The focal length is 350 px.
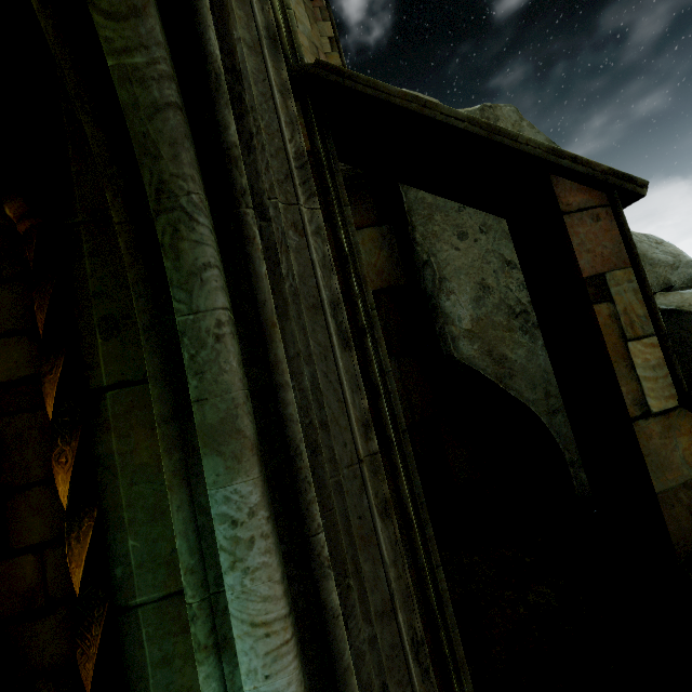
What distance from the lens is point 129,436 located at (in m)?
2.35

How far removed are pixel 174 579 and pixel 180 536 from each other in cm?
171

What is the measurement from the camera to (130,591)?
7.23ft

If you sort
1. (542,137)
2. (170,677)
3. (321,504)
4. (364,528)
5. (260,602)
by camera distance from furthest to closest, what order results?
1. (542,137)
2. (170,677)
3. (364,528)
4. (321,504)
5. (260,602)

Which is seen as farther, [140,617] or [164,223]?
[140,617]

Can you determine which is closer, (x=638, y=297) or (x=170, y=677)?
(x=170, y=677)

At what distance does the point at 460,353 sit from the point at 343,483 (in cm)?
424

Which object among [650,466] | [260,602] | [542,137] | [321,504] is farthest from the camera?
[542,137]

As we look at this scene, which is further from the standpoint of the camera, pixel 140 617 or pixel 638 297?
pixel 638 297

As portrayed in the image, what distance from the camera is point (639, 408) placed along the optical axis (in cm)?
318

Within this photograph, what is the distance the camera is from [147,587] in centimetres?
222

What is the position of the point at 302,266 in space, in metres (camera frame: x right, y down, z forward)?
(-0.22, -0.40, 1.73)

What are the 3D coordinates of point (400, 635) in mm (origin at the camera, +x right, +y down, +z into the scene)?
(242, 1280, 1531)

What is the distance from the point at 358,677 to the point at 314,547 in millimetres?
473

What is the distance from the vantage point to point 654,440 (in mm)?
3146

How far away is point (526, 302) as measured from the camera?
5.43 metres

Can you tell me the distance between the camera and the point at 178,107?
0.96 m

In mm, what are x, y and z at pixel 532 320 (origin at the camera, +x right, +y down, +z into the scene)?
(2923, -398, 5422)

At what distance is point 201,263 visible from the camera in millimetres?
1012

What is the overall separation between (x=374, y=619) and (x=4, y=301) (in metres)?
3.64

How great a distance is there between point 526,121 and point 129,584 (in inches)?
321

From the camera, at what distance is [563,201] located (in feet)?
11.2

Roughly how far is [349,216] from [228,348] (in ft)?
8.63
